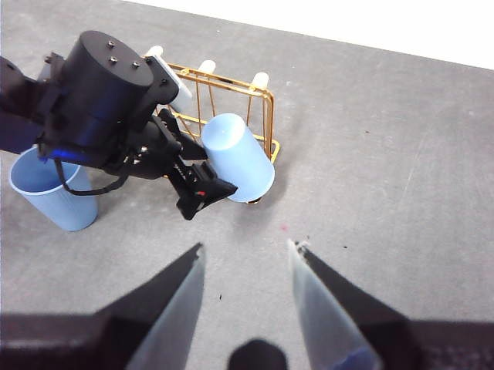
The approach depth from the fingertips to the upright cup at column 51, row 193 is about 25 cm.
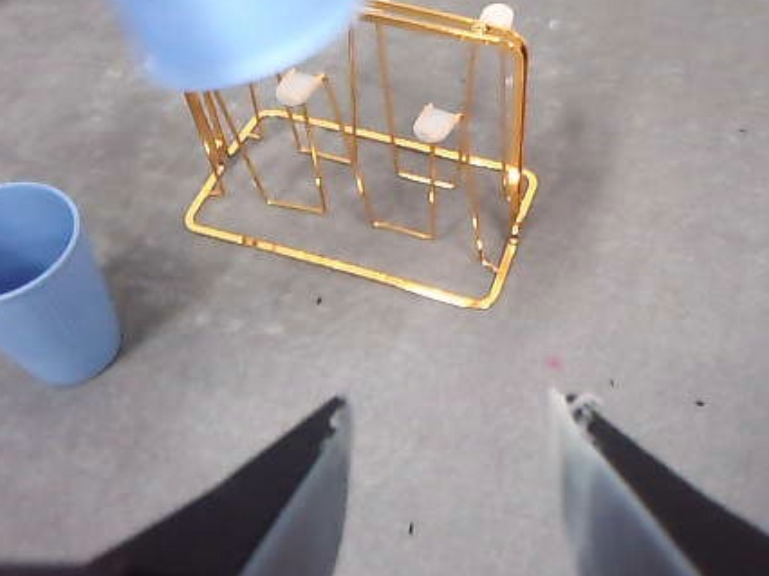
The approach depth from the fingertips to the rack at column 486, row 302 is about 37 cm.
